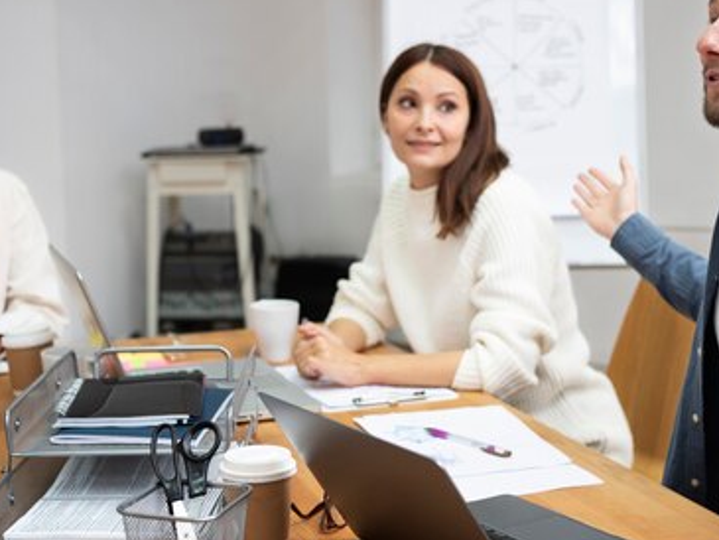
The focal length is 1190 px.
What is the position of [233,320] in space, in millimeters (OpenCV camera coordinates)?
(-539, 216, 5163)

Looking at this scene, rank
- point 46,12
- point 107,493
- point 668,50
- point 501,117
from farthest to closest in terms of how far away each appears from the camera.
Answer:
point 46,12 > point 668,50 > point 501,117 > point 107,493

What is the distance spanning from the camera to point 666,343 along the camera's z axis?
92.4 inches

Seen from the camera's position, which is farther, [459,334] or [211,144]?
[211,144]

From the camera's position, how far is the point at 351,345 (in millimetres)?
2383

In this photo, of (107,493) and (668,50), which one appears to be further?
(668,50)

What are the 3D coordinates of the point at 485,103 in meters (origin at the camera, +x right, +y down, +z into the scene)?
(0.25, -0.32, 2.32)

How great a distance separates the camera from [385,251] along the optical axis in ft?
8.04

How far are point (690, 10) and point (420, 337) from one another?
2.08 meters

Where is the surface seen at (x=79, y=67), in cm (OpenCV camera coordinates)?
(-116, -84, 506)

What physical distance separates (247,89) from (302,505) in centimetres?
421

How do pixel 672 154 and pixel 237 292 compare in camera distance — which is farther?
pixel 237 292

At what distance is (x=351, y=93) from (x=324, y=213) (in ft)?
1.85

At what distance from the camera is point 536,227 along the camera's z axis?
2240mm

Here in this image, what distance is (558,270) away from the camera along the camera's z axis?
2.28 metres

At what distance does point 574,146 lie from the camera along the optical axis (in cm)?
319

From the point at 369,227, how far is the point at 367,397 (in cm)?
349

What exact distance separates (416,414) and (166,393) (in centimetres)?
42

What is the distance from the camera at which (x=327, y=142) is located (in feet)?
17.8

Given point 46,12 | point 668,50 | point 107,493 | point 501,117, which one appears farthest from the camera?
point 46,12

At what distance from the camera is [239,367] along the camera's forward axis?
205cm

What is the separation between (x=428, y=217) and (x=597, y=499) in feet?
3.45

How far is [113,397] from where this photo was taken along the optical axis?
5.05 feet
